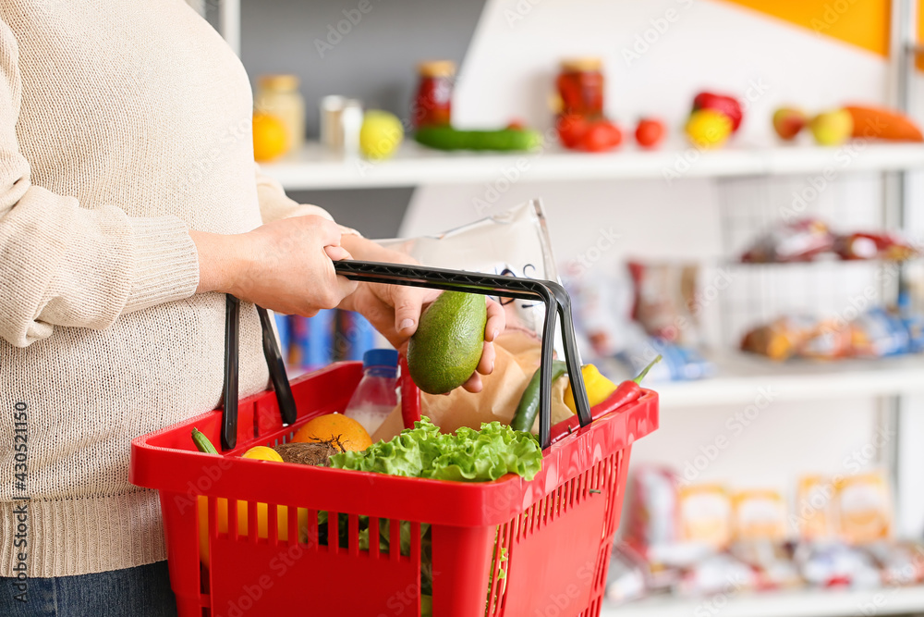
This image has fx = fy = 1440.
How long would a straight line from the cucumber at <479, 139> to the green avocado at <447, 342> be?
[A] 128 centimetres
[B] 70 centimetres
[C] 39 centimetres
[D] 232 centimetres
A
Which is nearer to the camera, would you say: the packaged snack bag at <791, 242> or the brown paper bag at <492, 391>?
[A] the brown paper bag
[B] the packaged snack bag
A
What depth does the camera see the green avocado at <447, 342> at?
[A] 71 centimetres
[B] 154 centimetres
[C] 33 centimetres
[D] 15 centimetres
B
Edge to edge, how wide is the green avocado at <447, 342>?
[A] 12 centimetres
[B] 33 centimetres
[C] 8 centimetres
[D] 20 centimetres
C
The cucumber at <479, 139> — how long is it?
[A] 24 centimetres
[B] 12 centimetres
A
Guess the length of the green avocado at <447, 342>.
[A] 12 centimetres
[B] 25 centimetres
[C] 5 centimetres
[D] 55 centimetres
A
